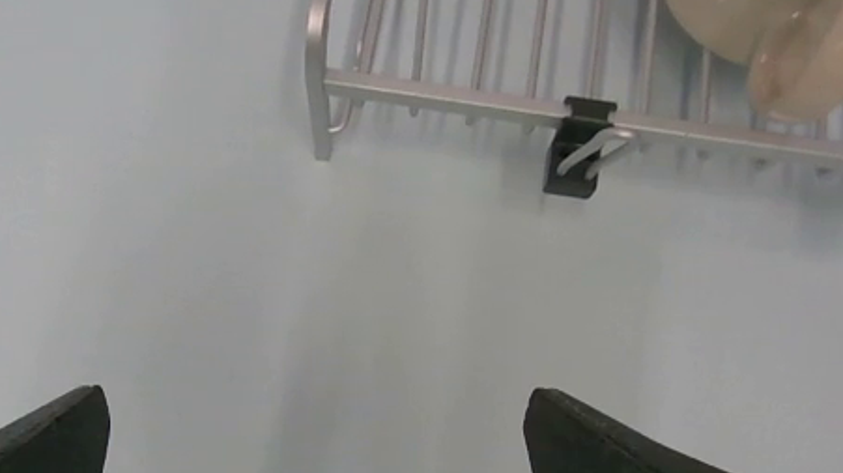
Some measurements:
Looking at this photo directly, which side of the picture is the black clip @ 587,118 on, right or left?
Right

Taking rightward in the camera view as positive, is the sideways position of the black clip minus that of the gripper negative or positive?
Positive

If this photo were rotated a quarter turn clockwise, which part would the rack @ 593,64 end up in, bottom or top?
Bottom

